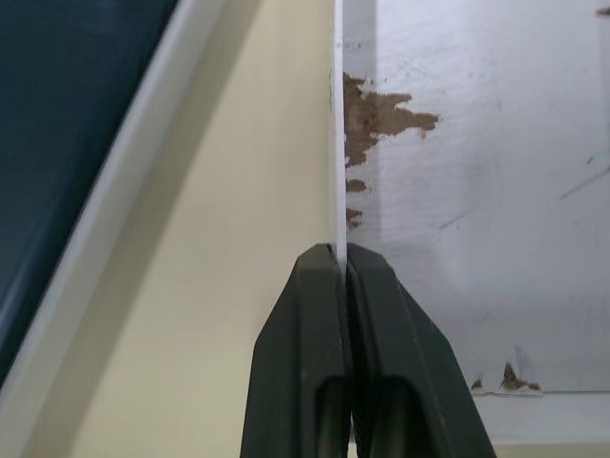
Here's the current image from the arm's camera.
Depth ordering question: pixel x=387, y=422 in front of pixel x=583, y=104 relative to the camera? Reply YES or NO.
YES
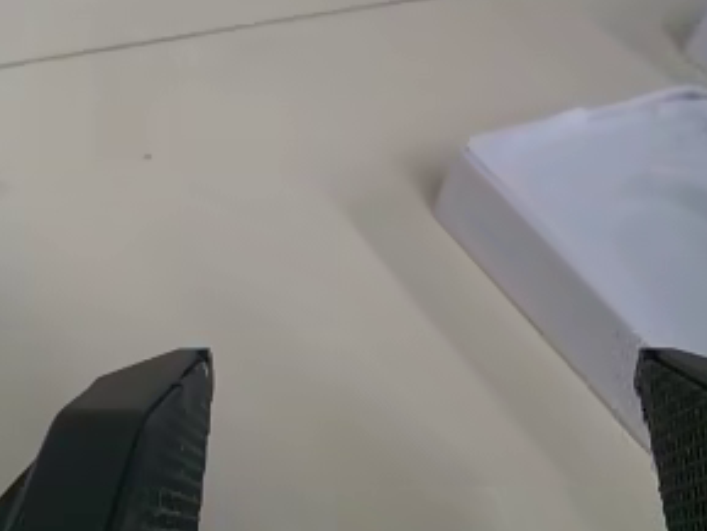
Depth ordering question: pixel x=375, y=294 in front of pixel x=666, y=96 relative to the camera? Reply YES or NO.
YES
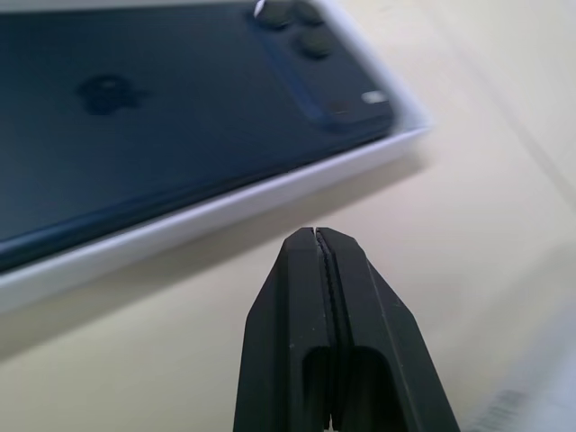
Depth ordering question: pixel x=25, y=331 in front of pixel x=329, y=369 relative to the camera? Reply YES or NO.
NO
